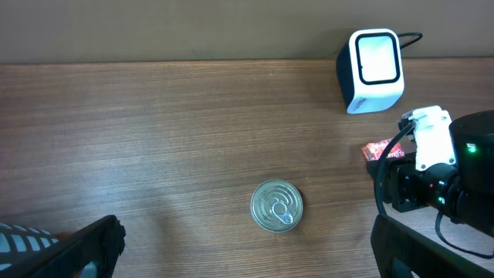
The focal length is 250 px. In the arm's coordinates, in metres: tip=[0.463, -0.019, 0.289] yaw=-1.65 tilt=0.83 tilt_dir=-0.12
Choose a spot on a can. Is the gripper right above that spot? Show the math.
Can: at (276, 205)
Where the gripper would land: (237, 234)
Offset right in the image ≈ 0.055 m
Offset up in the image ≈ 0.039 m
Image right, in the arm's axes = (cos(yaw), sin(yaw)) = (cos(-1.65), sin(-1.65)) = (-0.079, -0.997)
Image up, in the arm's axes = (-sin(yaw), cos(yaw)) = (0.997, -0.079)
Move = offset right * image right + offset up * image up = 0.055 * (-0.079, -0.997) + 0.039 * (0.997, -0.079) = (0.035, -0.058) m
New position = tip + move = (0.463, -0.019) + (0.035, -0.058) = (0.498, -0.077) m
Length of the move = sqrt(0.035^2 + (-0.058)^2) = 0.068 m
Lined up (within 0.02 m)? 0.068 >= 0.02, so no
